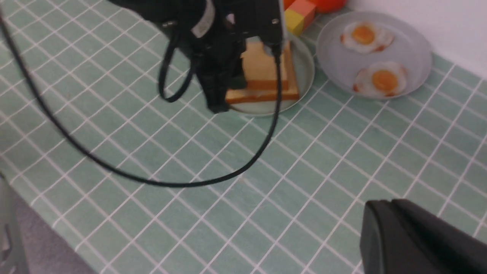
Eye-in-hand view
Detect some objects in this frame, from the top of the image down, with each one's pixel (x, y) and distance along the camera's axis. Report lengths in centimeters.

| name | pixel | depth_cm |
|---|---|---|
| yellow block | [295, 21] | 59.8 |
| fried egg | [366, 37] | 61.2 |
| gray plate | [409, 48] | 60.2 |
| gray plate | [303, 62] | 58.8 |
| bread slice | [261, 71] | 54.6 |
| fried egg | [388, 79] | 56.9 |

